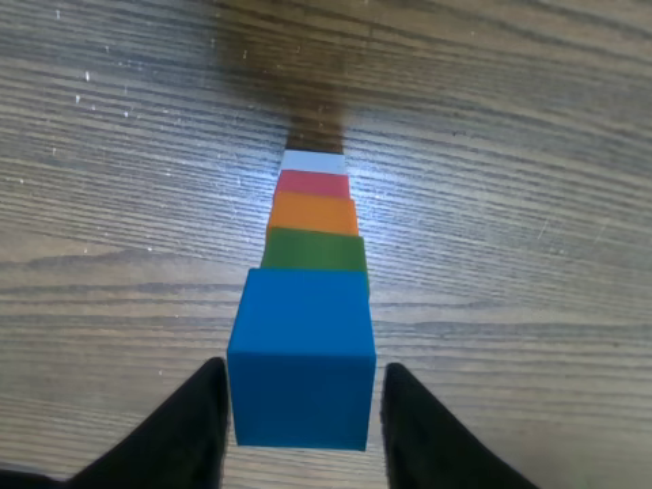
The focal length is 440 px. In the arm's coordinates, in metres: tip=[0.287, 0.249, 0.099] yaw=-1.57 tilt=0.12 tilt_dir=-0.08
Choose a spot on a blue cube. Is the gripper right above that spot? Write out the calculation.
Blue cube: at (303, 326)
Where the gripper would land: (306, 380)
Gap right in the picture ≈ 0.001 m
Gap up in the picture ≈ 0.019 m
Picture right, in the arm's axes = (cos(yaw), sin(yaw)) = (cos(-1.57), sin(-1.57)) = (0.001, -1.000)
Picture up, in the arm's axes = (-sin(yaw), cos(yaw)) = (1.000, 0.001)
Move = gap right * picture right + gap up * picture up = 0.001 * (0.001, -1.000) + 0.019 * (1.000, 0.001) = (0.019, -0.001) m
Goal = tip + move = (0.287, 0.249) + (0.019, -0.001) = (0.306, 0.248) m
Length of the move = sqrt(0.019^2 + (-0.001)^2) = 0.019 m
Lined up (within 0.02 m)? 0.019 < 0.02, so yes
